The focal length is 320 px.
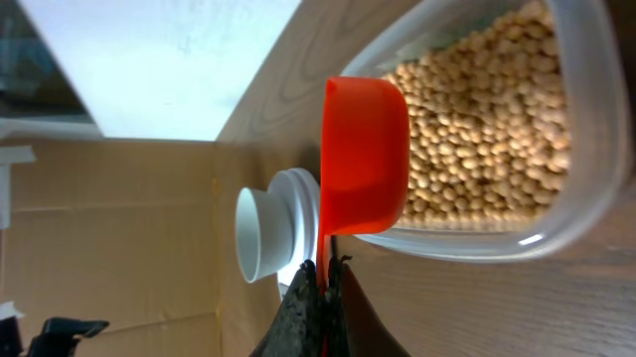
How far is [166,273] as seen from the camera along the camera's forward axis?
107.6 centimetres

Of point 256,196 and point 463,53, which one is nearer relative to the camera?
point 463,53

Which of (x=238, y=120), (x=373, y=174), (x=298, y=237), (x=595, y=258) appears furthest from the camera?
(x=238, y=120)

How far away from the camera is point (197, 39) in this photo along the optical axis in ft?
1.772

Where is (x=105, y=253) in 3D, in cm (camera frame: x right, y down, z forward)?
(-66.4, 24.4, 101.7)

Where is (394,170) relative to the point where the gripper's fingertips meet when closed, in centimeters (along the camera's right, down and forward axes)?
(2.6, -3.7, 1.0)

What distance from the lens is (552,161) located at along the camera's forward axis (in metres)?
0.130

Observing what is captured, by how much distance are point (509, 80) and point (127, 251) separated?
46.12 inches

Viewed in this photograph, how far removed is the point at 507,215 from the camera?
0.152m

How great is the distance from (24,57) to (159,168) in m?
0.471

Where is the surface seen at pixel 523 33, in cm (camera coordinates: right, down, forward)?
(9.0, -6.2, 13.8)

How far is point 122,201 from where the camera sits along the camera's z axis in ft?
3.478

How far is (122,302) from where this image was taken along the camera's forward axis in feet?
3.327

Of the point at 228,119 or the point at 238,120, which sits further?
the point at 228,119

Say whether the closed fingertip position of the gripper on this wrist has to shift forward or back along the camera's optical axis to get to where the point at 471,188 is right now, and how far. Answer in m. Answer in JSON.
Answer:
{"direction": "forward", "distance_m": 0.073}

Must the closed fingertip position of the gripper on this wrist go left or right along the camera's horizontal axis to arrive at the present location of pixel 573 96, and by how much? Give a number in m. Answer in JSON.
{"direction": "right", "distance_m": 0.079}

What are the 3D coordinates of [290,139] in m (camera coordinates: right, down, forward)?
(-0.037, -0.058, 0.502)

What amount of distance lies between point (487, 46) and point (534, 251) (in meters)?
0.097

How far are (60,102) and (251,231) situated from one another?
35.64 inches

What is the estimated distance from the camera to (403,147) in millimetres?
107

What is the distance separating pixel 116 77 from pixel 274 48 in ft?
1.179

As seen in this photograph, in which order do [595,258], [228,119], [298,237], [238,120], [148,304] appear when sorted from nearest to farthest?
1. [595,258]
2. [298,237]
3. [238,120]
4. [228,119]
5. [148,304]

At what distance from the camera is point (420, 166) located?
0.188 meters

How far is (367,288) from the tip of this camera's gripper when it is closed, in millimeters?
245

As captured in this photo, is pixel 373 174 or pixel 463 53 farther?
pixel 463 53

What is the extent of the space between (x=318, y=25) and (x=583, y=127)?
0.372m

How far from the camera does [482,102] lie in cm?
15.6
